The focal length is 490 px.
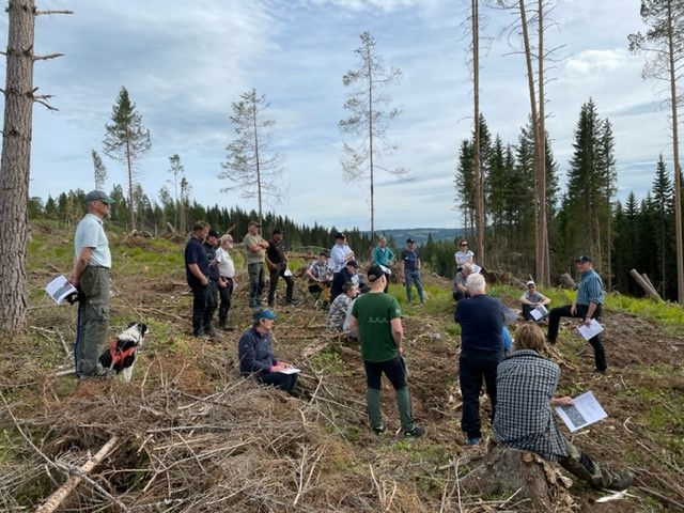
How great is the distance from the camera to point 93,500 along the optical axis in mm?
2938

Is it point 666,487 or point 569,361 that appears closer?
point 666,487

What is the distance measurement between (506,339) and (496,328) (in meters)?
0.72

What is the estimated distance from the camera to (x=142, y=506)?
9.32 ft

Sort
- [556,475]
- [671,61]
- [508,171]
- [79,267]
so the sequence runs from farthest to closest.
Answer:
[508,171] → [671,61] → [79,267] → [556,475]

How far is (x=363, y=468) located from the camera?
12.5ft

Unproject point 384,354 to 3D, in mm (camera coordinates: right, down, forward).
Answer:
(431, 998, 4973)

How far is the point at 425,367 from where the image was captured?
7.55 metres

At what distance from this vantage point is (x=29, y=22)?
619cm

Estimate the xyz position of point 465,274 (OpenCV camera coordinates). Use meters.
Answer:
(2.65, 0.38, 10.48)

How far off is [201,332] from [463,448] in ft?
14.7

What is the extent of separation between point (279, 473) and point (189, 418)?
3.10ft

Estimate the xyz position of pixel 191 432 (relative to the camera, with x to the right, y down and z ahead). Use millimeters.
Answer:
(-1109, 1298, 3598)

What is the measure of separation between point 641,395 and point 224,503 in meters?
6.09

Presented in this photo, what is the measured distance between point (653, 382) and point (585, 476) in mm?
4087

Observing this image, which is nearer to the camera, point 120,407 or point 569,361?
point 120,407

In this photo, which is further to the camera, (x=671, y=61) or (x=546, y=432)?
(x=671, y=61)

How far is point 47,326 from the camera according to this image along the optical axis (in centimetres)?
687

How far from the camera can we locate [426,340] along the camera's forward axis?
887 centimetres

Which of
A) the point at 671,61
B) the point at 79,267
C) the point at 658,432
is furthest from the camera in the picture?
the point at 671,61

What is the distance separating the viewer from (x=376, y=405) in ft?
16.9

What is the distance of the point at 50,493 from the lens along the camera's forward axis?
3.10 m

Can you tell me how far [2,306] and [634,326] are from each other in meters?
11.7
